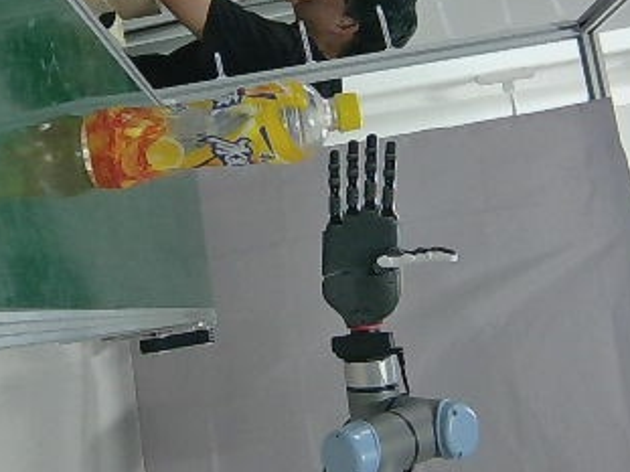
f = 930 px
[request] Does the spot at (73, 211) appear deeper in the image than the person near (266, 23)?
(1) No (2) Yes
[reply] 1
